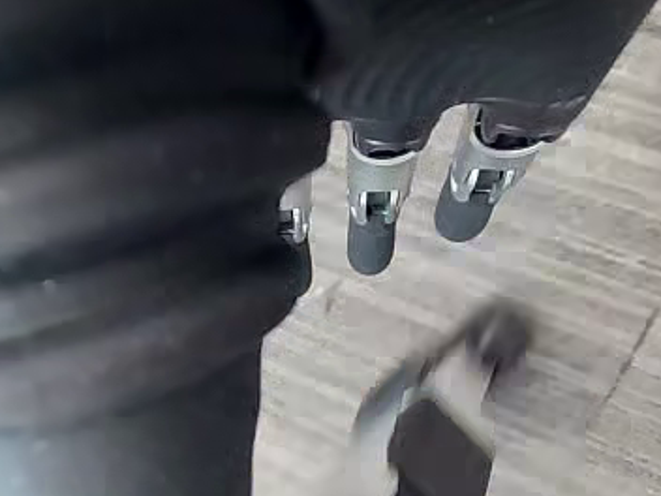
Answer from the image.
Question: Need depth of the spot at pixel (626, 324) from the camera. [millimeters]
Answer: That's 565 millimeters.

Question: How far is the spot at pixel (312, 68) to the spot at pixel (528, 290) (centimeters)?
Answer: That's roughly 54 centimeters.

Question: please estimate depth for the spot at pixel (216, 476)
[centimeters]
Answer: Approximately 6 centimeters.

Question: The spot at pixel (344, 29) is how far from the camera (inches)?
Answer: 3 inches from the camera.

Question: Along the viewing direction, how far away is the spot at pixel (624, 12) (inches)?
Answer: 4 inches.

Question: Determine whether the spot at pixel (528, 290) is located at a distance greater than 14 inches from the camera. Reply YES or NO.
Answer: YES.

